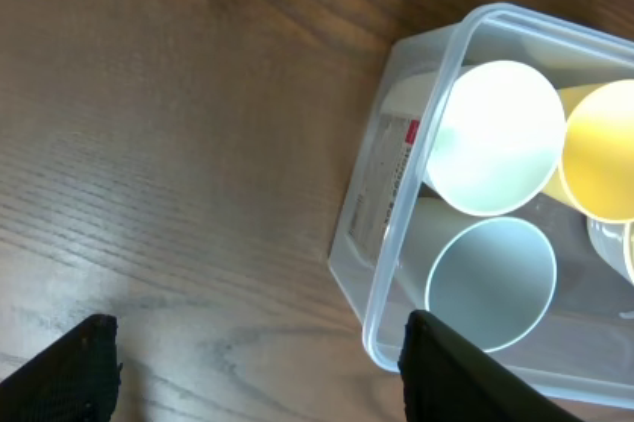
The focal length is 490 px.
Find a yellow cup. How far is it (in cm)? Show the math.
Position in the image: (625, 161)
Endpoints: (608, 222), (633, 78)
Span in pixels = sqrt((633 - 608)^2 + (222 - 78)^2) = 146 px
Actual span: about 7.7 cm
Distance from the camera = focal length * actual span / span in pixels = 490 * 7.7 / 146 = 25.8 cm
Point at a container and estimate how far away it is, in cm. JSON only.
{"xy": [612, 357], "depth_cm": 34.4}
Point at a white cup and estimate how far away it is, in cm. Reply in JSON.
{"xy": [477, 266], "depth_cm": 29.0}
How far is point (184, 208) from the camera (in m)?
0.316
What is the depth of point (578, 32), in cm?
22.5
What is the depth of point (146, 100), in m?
0.300
